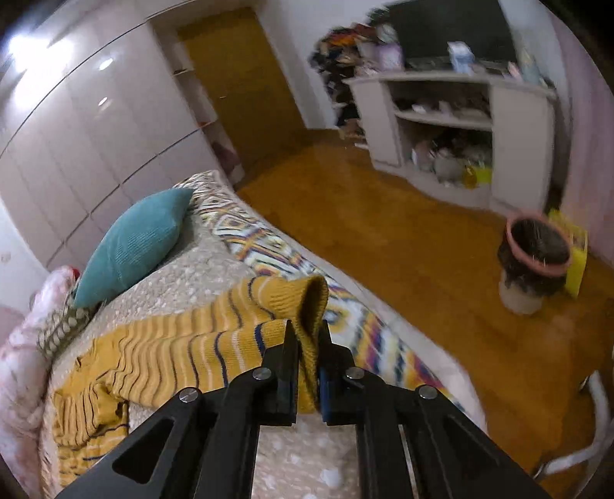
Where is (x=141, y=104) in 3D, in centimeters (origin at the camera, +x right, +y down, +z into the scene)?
(-137.4, -125.7, 135.2)

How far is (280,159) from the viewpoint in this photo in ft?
8.493

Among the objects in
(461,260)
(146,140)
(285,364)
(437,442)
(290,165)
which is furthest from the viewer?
(290,165)

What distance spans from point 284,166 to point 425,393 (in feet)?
8.101

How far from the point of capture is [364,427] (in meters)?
0.051

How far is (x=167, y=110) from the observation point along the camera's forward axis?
4.957 feet

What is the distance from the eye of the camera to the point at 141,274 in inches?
18.36

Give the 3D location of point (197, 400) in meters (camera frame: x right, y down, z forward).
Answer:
(-0.035, 0.048, 0.059)

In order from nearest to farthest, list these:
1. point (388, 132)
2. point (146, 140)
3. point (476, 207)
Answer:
point (476, 207), point (388, 132), point (146, 140)

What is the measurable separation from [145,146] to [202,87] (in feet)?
3.549

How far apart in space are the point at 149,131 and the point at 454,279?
7.617ft

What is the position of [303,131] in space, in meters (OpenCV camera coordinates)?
(-0.037, -1.599, 2.934)

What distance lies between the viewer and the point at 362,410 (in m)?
0.059

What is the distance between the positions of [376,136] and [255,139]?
178.5 centimetres

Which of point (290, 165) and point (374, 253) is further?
point (290, 165)

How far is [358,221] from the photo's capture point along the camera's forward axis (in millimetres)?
1249

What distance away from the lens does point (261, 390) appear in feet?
0.224

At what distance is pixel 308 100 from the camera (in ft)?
8.213

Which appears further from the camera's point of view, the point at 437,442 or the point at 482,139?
the point at 482,139

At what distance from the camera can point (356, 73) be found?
1368 millimetres

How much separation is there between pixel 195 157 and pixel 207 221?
64.10 inches

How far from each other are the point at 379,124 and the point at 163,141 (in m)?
1.709
